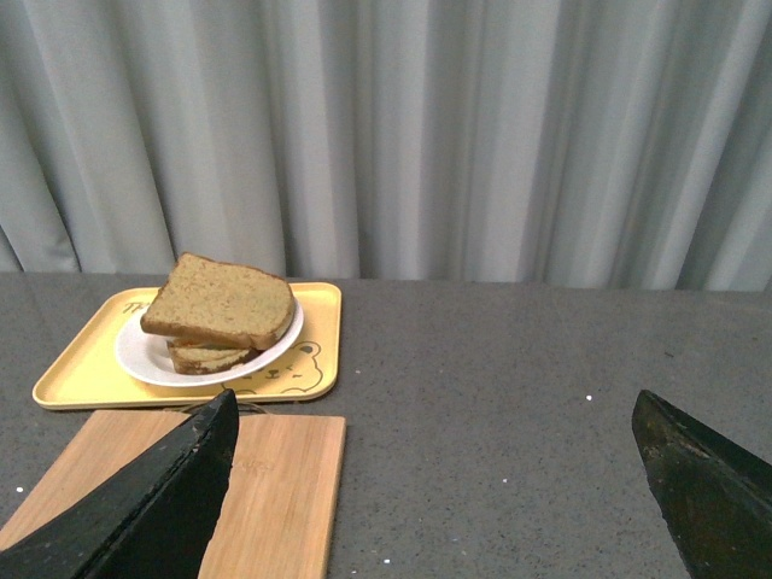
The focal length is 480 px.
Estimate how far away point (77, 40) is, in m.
0.539
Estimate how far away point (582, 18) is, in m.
0.564
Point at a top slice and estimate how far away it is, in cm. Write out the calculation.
Pixel: (215, 302)
Edges: (159, 291), (293, 313)
Apparent span = sqrt((293 - 159)**2 + (313 - 291)**2) = 136 px
Physical span ~ 14.0 cm
Distance from the camera = focal length * physical span / apparent span = 480 * 14.0 / 136 = 49.4 cm
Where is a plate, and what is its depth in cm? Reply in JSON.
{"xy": [140, 352], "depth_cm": 51.3}
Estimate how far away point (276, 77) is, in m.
0.600
